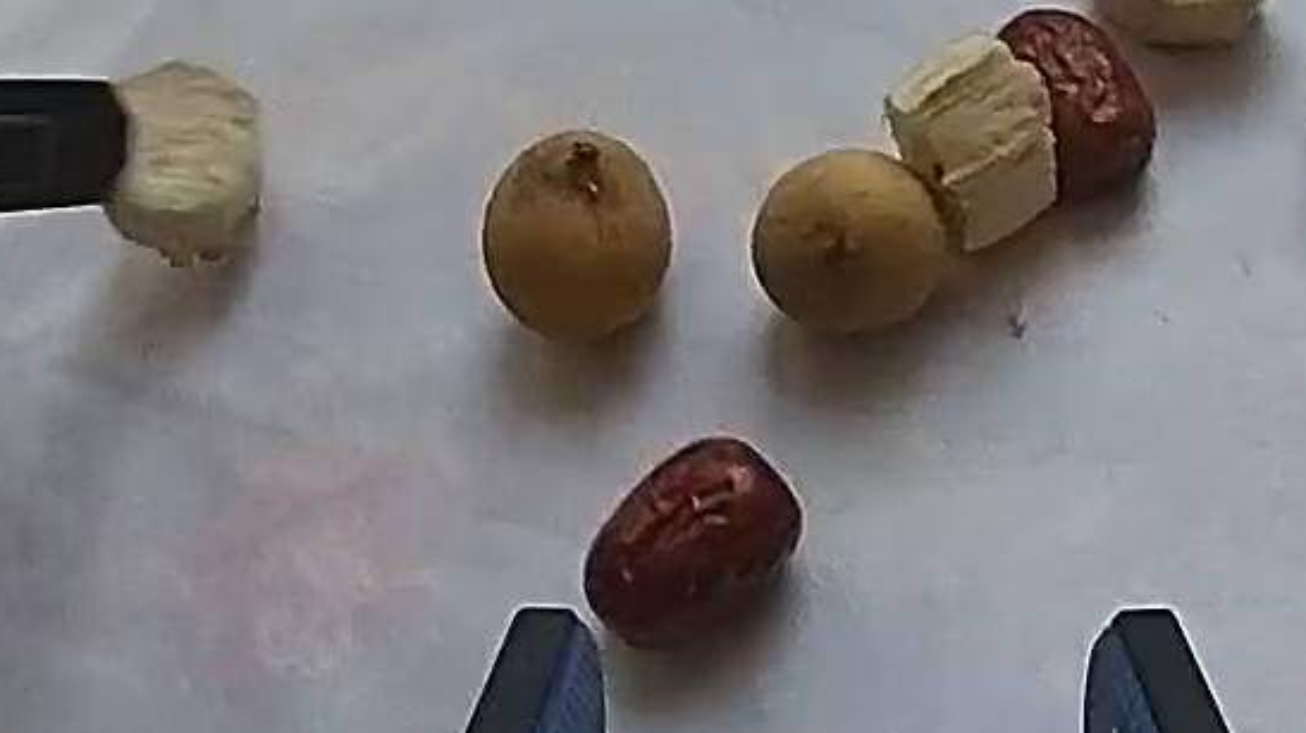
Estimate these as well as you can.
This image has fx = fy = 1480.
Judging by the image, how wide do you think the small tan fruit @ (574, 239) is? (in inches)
Close to 1.0 in.
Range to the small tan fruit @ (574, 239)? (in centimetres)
Roughly 19.0 cm.
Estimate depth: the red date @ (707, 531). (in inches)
The red date @ (707, 531) sits about 6.7 in away.
